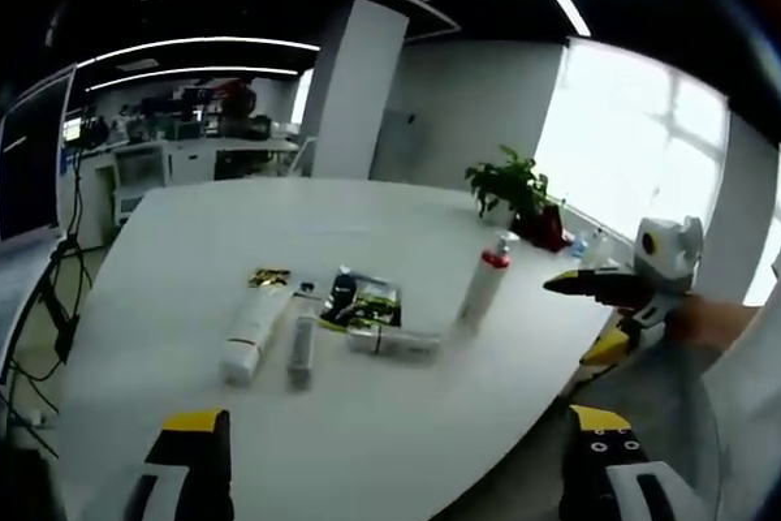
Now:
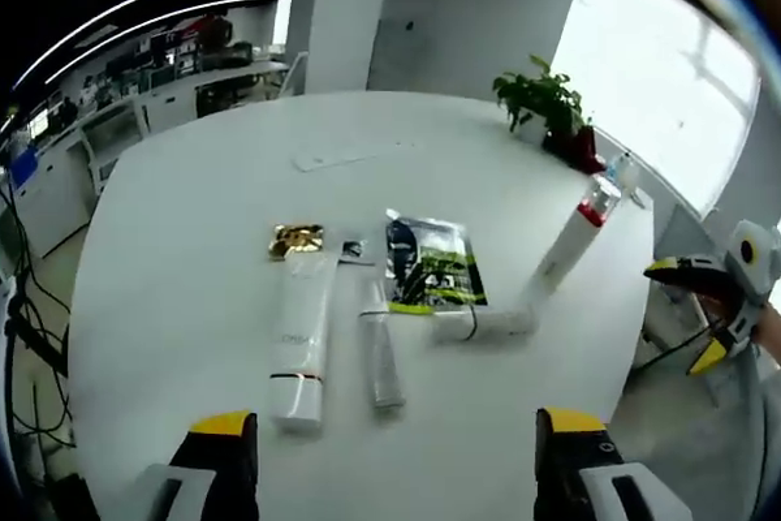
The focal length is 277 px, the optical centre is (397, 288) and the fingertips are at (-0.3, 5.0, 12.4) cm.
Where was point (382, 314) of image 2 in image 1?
[310, 319]
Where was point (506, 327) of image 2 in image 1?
[409, 343]
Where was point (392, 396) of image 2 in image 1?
[301, 363]
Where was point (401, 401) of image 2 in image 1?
[307, 369]
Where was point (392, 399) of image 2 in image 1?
[301, 365]
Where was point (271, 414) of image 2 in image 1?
[220, 359]
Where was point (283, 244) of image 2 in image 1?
[260, 278]
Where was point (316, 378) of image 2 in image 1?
[257, 347]
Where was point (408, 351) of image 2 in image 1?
[329, 354]
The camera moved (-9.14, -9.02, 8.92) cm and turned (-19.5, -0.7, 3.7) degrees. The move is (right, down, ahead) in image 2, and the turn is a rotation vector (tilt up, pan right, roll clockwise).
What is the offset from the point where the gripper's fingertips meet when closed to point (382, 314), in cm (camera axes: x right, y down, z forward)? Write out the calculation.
Same point in image 1: (310, 319)
Lens distortion: small
Corrected for the turn = (310, 319) rotated by (19.5, 0.7, -3.7) degrees = (311, 229)
Shift in y = 229 - 314 = -85 px
Pixels from centre = 229 - 288 = -59 px
Depth = (focal length * move down - pixels from centre * move ahead) / shift = (277 * (-9.02) - (-59) * 8.92) / (-85) = (-2498.54 - (-526.28)) / (-85) = -1972.26 / (-85) = 23.2 cm
Right of the camera = (x - centre x) * depth / focal length = (382 - 397) * 23.2 / 277 = -1.3 cm
Down from the camera = (y - centre y) * depth / focal length = (314 - 288) * 23.2 / 277 = 2.2 cm
Offset = (right, down, depth) - fingertips = (-1.3, 2.2, 23.2) - (-0.3, 5.0, 12.4) = (-1.0, -2.8, 10.8) cm
Between the fingers? no
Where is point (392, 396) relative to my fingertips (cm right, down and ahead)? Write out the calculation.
Same point in image 1: (301, 363)
Lens distortion: small
Corrected for the turn = (301, 363) rotated by (19.5, 0.7, -3.7) degrees = (310, 273)
Shift in y = 273 - 396 = -123 px
Pixels from centre = 273 - 288 = -15 px
Depth = (focal length * move down - pixels from centre * move ahead) / shift = (277 * (-9.02) - (-15) * 8.92) / (-123) = (-2498.54 - (-133.8)) / (-123) = -2364.74 / (-123) = 19.2 cm
Right of the camera: about -0.4 cm
Down from the camera: about 8.0 cm
Offset = (right, down, depth) - fingertips = (-0.4, 8.0, 19.2) - (-0.3, 5.0, 12.4) = (-0.1, 3.0, 6.8) cm
Between the fingers? no
